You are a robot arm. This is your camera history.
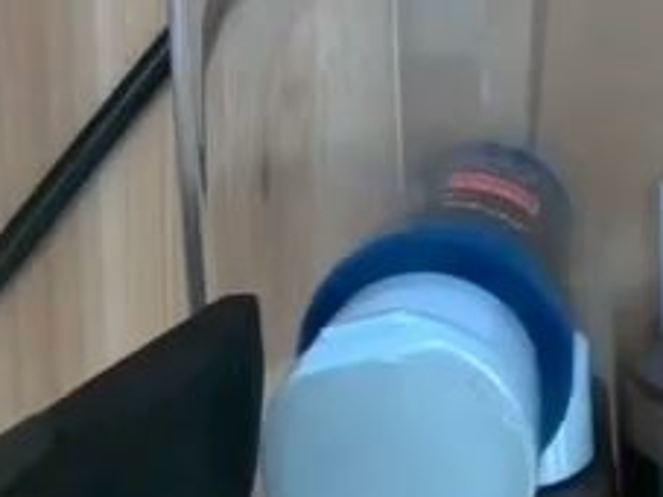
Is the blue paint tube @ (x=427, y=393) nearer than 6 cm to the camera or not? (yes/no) No.
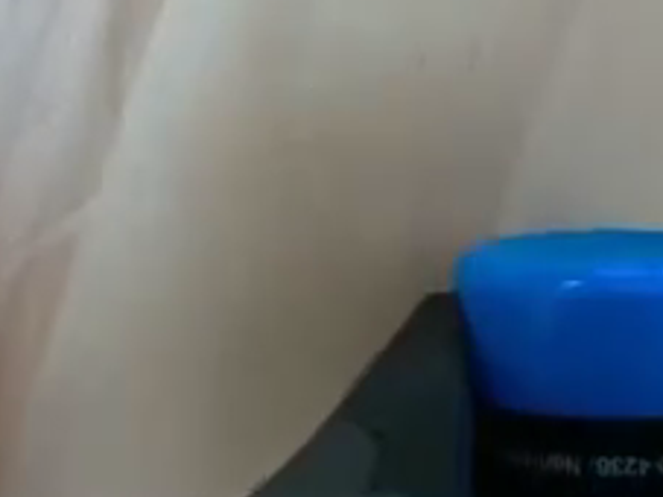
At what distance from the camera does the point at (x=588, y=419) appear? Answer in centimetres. 8.2
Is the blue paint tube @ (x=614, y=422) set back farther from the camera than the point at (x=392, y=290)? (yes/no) No.
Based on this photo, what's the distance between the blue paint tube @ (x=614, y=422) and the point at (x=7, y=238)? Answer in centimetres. 6.4
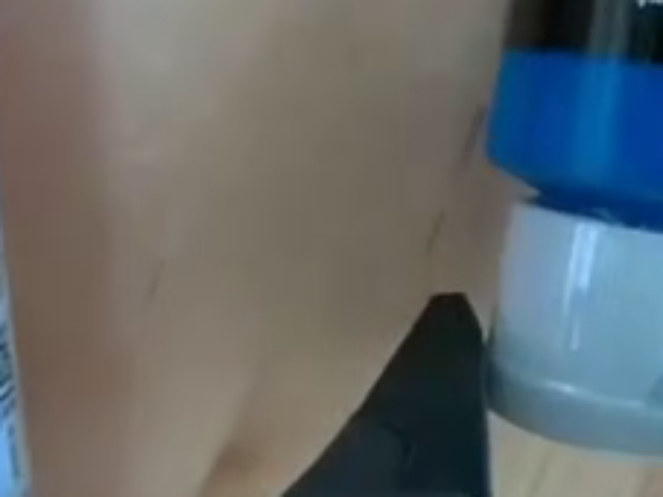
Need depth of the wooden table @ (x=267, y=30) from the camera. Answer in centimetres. 10.9
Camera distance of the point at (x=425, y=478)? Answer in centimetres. 6.6
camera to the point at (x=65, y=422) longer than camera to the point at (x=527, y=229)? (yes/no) Yes.
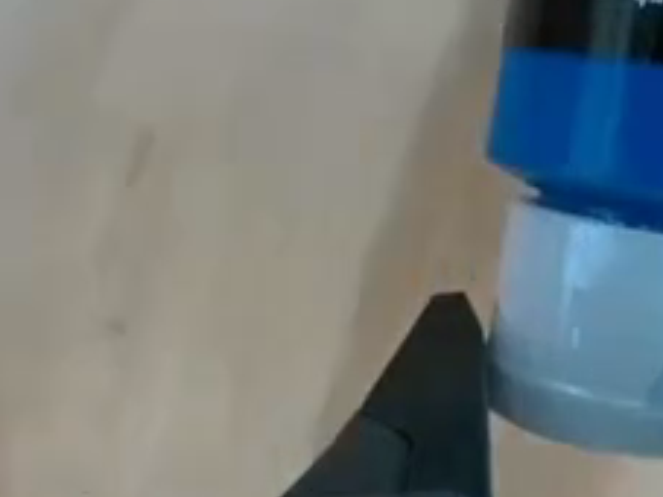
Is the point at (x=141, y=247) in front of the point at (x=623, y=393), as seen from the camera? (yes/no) No.
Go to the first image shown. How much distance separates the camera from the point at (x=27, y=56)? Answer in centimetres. 20.3
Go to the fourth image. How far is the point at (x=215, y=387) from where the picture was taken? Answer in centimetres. 15.5
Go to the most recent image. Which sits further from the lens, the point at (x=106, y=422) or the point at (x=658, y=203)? point at (x=106, y=422)
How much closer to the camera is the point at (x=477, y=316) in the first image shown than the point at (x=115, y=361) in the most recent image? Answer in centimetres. 5.1
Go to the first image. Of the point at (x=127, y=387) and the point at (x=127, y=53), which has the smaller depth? point at (x=127, y=387)
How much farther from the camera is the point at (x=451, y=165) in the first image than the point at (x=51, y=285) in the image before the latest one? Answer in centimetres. 7.3
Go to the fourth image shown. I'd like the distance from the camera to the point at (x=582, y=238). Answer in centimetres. 8.7
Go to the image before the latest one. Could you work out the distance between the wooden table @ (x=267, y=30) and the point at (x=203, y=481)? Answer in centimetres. 5.4
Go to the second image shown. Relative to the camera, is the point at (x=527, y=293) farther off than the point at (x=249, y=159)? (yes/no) No.
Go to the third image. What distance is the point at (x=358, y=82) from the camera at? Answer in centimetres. 11.1
